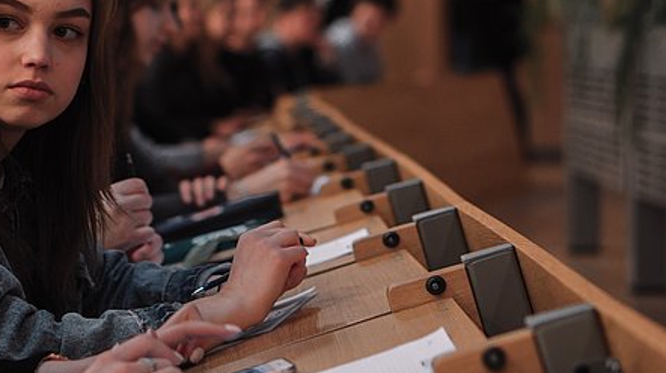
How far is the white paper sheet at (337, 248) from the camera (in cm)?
252.1
